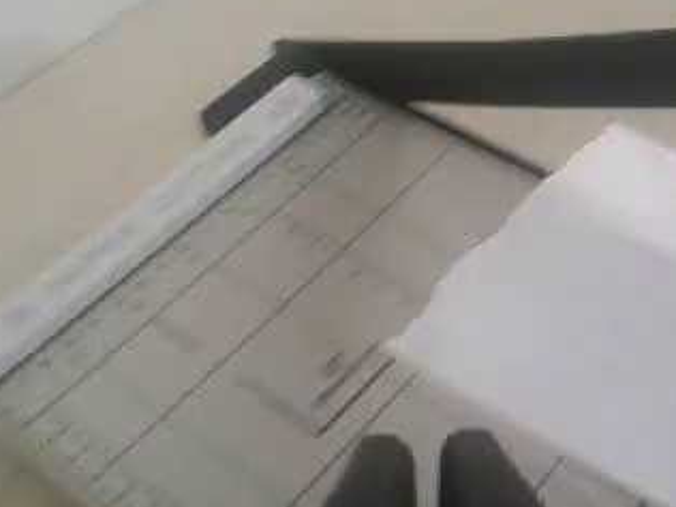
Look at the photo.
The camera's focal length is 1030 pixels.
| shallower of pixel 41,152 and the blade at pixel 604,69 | blade at pixel 604,69 |
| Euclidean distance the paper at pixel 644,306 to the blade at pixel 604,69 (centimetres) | 7.4 |
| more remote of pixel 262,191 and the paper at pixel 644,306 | pixel 262,191 |
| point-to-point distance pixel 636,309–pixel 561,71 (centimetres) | 7.6 |
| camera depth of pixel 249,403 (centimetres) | 31.1 |
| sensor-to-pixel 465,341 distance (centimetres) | 31.4 |
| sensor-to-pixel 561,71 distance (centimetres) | 30.8 |
